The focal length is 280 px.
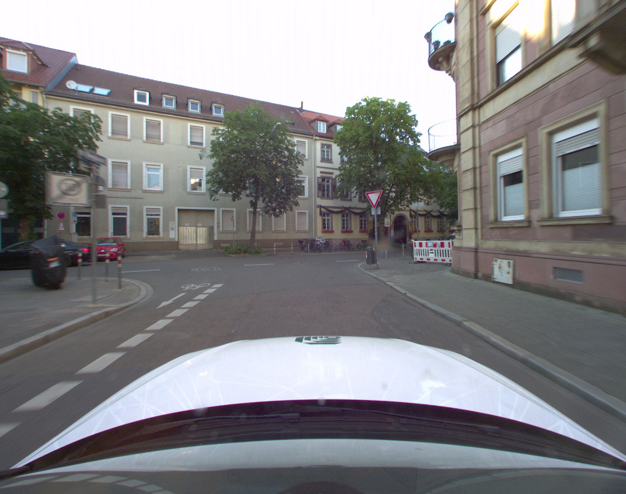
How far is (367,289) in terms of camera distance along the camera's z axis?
791cm

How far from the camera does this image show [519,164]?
22.6ft

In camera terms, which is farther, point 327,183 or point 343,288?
point 327,183

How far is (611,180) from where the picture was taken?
4735 mm

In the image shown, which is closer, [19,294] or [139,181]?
[19,294]

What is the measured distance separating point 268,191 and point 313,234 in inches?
468

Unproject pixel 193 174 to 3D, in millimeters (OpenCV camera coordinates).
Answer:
(-10852, -6485, 24765)

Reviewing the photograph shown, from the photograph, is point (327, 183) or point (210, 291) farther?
point (327, 183)

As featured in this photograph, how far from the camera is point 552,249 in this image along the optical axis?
19.3 feet

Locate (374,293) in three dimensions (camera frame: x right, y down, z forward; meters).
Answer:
(1.60, 1.19, 7.38)

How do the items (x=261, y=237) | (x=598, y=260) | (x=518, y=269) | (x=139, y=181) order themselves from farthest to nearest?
(x=261, y=237), (x=139, y=181), (x=518, y=269), (x=598, y=260)

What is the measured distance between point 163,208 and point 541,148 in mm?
25223

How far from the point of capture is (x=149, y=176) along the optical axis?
2713 cm

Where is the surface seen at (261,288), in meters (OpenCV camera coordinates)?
(-1.44, 1.13, 7.78)

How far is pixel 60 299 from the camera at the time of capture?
266 inches

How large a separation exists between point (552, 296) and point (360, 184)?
23429 millimetres

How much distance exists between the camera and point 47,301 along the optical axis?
6.68 metres

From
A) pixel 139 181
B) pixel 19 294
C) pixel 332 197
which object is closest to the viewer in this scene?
pixel 19 294

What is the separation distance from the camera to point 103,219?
22.0 m

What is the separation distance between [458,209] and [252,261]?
10877 millimetres

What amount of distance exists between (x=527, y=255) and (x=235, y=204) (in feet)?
77.8

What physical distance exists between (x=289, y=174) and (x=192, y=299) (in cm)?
1590

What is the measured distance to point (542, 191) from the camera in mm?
6096
